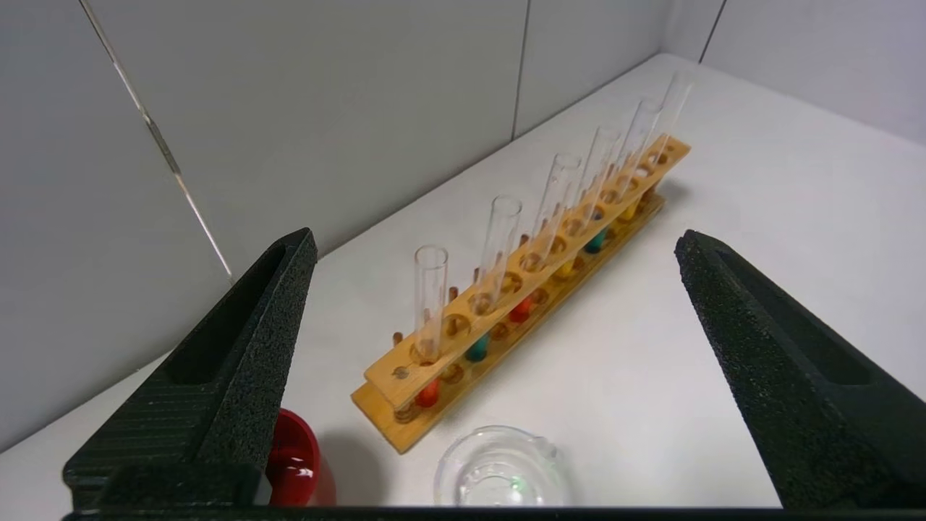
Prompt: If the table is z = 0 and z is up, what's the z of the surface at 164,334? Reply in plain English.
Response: Its height is 1.7 cm.

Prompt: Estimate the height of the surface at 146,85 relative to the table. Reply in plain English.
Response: It's 22.7 cm up.

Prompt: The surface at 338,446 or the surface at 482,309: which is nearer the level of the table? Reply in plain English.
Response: The surface at 338,446 is lower.

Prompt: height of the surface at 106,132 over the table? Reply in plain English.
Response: It's 20.6 cm up.

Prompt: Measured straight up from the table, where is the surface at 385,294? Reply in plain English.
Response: It's 0.0 cm up.

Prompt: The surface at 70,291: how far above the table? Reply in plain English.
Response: It's 10.6 cm up.

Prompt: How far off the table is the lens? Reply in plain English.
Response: The camera is at 38.0 cm.

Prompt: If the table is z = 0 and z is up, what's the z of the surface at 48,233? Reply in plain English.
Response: Its height is 15.6 cm.

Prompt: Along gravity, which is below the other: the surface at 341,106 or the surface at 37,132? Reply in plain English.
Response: The surface at 341,106 is lower.

